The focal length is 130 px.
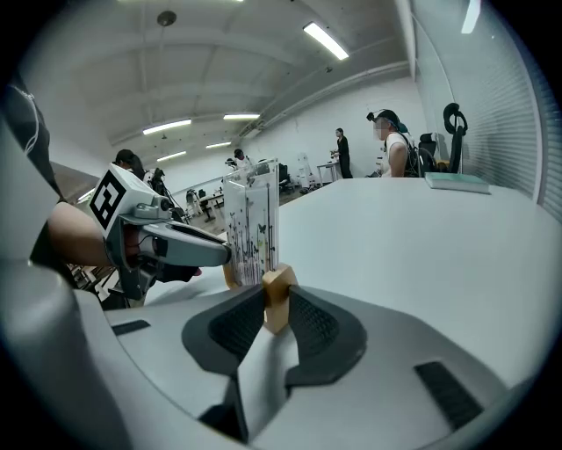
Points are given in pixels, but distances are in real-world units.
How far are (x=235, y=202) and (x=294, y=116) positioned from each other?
17.542ft

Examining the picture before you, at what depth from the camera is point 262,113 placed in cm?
391.7

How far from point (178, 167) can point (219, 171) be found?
1.859 metres

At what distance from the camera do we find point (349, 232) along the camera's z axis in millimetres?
254

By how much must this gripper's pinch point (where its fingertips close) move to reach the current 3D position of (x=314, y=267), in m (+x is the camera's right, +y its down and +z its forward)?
(0.062, 0.019, 0.092)

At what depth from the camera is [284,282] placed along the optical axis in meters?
0.111

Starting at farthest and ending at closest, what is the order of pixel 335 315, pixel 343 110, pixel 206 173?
pixel 206 173, pixel 343 110, pixel 335 315

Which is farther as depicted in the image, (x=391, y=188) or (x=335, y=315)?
(x=391, y=188)

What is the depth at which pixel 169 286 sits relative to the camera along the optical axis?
0.232 meters

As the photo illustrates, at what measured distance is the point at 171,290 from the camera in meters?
0.219

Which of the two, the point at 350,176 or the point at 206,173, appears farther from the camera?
the point at 206,173

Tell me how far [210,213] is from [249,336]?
527.4 centimetres

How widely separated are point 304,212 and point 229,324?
0.388m

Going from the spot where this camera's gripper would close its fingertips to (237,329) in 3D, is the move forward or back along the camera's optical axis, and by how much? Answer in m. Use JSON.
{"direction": "back", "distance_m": 0.033}

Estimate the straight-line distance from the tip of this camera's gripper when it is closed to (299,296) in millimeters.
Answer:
26

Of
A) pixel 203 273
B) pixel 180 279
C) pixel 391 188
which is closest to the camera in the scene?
pixel 180 279

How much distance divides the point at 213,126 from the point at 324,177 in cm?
454.5

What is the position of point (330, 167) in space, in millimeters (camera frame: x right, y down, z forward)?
(1467, -1564, 3522)

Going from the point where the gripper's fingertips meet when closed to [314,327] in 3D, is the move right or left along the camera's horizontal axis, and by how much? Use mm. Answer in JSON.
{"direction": "right", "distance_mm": 30}

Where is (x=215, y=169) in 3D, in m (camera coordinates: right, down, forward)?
(-2.903, -2.396, 5.475)

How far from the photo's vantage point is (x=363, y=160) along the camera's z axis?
2.994m

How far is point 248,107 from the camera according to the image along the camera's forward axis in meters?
3.914

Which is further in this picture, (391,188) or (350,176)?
(350,176)

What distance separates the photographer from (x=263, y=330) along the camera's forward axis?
0.409 ft

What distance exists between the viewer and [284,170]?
4697mm

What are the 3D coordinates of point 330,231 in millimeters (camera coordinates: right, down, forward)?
(112, 21, 280)

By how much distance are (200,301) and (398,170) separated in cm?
99.7
